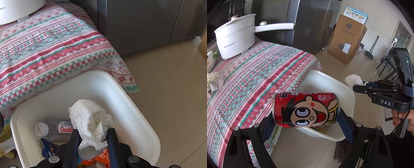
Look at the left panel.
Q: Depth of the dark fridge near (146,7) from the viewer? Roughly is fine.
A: 47 centimetres
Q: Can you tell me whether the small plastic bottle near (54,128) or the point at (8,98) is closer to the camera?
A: the point at (8,98)
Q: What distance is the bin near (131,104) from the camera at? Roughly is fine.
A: 24 centimetres
